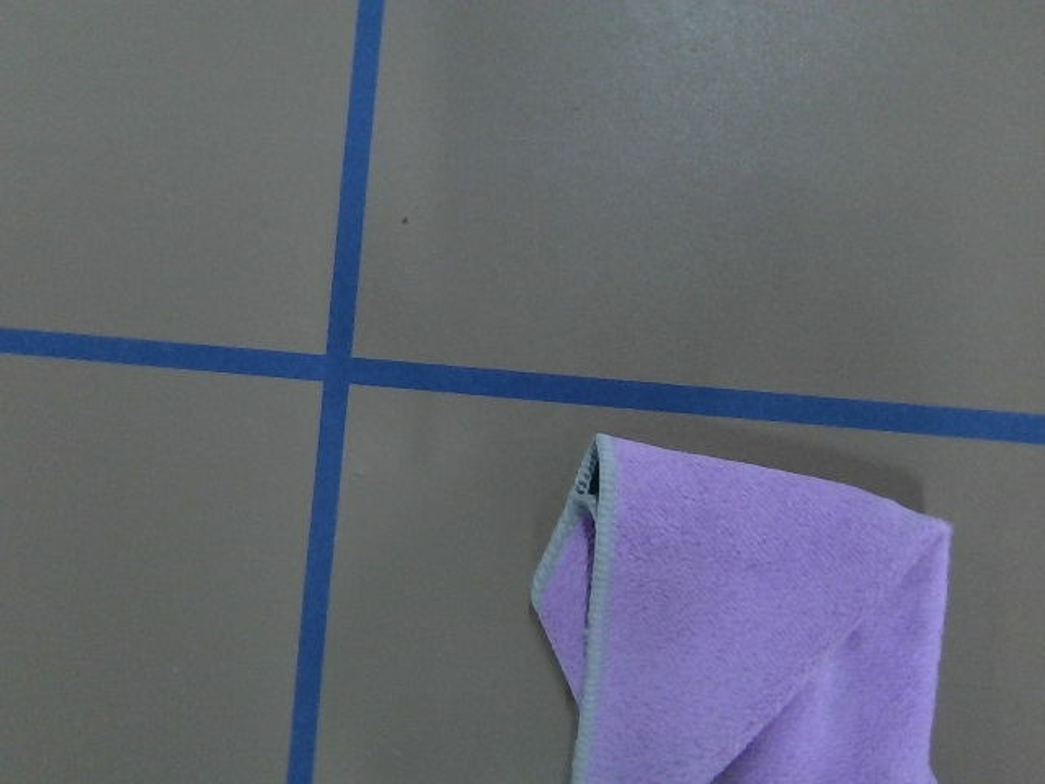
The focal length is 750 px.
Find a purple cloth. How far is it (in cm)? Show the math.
Pixel: (742, 616)
Endpoints: (535, 605), (941, 631)
Span in pixels = √((941 - 535)² + (631 - 605)²) = 407 px
True span ≈ 13.2 cm
Distance from the camera = focal length · true span / span in pixels = 750 · 13.2 / 407 = 24.3 cm
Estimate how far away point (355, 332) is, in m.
0.283
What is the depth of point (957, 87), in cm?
25.9
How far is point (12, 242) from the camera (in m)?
0.299
